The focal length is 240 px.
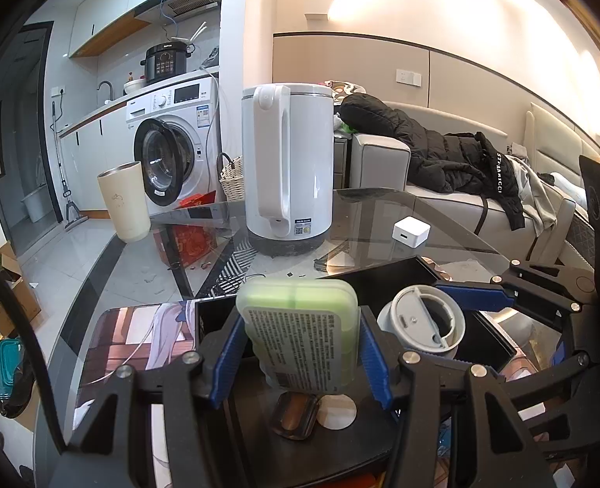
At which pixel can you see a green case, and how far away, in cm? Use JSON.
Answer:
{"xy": [300, 333], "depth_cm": 9.9}

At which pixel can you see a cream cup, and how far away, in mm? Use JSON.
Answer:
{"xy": [124, 202], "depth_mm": 307}

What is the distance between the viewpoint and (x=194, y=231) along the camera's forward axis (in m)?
0.378

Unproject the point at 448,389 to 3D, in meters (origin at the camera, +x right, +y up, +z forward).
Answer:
(0.051, -0.050, 0.059)

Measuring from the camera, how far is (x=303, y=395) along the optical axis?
12.8 centimetres

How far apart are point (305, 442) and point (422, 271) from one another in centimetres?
15.6

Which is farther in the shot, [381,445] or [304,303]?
[381,445]

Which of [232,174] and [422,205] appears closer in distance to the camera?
[422,205]

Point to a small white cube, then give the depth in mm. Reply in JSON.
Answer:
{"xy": [411, 231], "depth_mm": 336}

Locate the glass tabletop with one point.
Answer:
(374, 208)

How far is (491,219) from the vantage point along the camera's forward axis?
0.797 meters

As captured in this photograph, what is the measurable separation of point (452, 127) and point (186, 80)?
5.086 ft

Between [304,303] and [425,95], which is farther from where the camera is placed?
[425,95]

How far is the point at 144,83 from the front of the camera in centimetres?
96.0

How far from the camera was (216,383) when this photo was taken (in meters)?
0.068

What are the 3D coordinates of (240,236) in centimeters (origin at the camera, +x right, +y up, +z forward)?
(-9.3, 1.2, 36.5)

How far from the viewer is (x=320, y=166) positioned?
0.326 meters

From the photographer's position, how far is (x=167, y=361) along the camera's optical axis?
0.169 m

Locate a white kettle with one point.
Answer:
(288,161)

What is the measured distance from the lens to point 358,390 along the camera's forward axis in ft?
0.501

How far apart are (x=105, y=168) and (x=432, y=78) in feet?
7.659

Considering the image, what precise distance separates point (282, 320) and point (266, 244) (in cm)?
25.5
